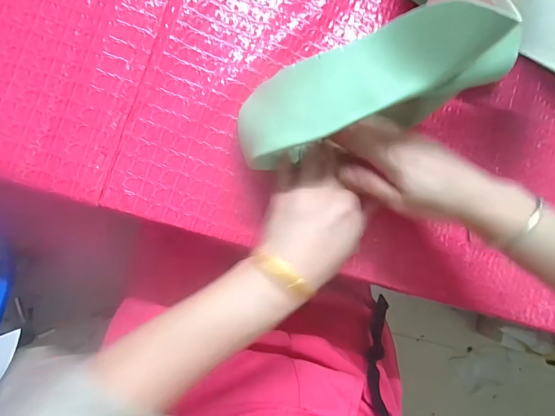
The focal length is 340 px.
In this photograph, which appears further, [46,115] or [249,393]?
[249,393]

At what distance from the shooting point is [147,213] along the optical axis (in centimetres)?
30.0

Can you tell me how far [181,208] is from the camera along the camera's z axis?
0.305m

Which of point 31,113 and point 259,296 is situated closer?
point 259,296

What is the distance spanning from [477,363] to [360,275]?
1.145 meters

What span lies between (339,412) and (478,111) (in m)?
0.345

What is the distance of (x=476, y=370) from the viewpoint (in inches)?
46.41

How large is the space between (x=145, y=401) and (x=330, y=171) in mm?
206

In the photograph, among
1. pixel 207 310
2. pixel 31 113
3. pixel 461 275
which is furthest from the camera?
pixel 461 275

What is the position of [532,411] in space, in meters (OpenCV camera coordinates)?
(0.866, 0.688, 1.155)

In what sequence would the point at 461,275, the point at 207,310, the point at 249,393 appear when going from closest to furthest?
the point at 207,310 < the point at 461,275 < the point at 249,393

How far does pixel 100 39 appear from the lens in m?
0.299

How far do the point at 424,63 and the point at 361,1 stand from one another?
17.5 centimetres

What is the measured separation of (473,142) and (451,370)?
114.9cm

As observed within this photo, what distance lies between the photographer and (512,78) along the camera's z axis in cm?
35.5

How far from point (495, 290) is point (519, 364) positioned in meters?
1.089

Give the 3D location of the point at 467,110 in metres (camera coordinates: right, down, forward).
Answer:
(0.198, -0.102, 0.346)

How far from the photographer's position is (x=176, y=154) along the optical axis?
0.306 m

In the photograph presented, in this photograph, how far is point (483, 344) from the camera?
3.790ft

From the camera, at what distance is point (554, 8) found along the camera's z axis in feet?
0.851

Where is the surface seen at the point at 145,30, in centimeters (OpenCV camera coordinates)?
(-12.1, -16.4, 30.4)

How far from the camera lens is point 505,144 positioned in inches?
13.64

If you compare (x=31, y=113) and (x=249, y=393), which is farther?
(x=249, y=393)
